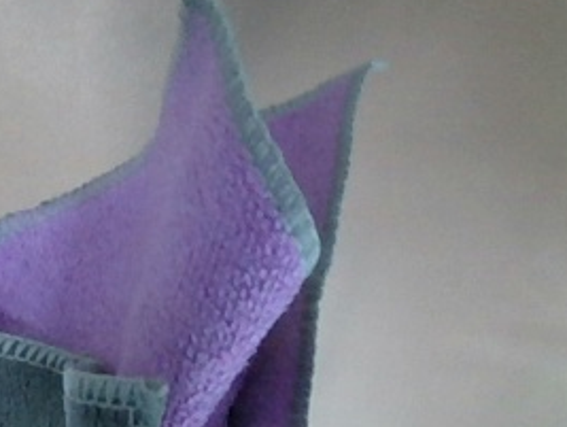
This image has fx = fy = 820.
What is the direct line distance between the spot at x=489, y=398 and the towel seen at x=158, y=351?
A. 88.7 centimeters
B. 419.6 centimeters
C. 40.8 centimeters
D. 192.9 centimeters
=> A.
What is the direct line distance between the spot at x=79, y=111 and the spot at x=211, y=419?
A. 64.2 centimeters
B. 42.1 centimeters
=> B.
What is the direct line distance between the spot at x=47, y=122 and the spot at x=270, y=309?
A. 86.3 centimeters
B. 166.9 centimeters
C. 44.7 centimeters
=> C.
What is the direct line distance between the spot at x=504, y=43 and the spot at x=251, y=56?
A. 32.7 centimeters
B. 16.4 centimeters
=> B.
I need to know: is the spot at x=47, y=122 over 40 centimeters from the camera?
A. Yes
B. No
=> A.
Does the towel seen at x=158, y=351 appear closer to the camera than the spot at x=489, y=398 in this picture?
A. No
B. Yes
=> B.
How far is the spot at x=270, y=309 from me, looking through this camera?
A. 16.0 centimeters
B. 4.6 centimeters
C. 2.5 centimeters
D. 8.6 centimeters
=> A.
